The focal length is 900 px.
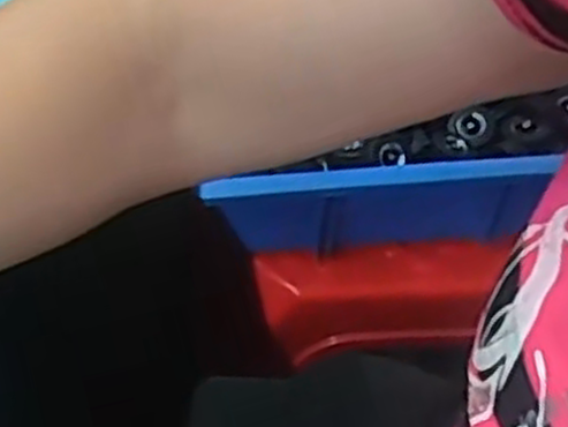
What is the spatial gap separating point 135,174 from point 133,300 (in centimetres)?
35.5

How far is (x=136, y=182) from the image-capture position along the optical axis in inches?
12.24

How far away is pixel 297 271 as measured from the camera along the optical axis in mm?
686

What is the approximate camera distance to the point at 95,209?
1.032ft

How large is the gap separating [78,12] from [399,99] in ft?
0.346

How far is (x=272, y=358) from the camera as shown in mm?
718

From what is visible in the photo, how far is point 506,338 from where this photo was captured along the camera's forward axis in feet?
0.920

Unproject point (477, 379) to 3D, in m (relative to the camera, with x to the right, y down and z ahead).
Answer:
(0.062, 0.054, 0.296)

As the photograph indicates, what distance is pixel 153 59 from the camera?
0.919ft

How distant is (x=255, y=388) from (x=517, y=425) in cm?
28.6

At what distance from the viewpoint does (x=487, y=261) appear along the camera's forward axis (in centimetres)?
70.6

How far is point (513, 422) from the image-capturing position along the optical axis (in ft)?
0.897

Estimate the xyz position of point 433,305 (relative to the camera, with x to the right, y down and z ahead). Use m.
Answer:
(0.114, 0.070, 0.698)

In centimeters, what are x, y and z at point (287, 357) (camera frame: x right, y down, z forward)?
(0.2, 11.5, 72.2)

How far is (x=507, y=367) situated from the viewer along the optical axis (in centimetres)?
27.7

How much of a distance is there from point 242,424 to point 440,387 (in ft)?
0.384
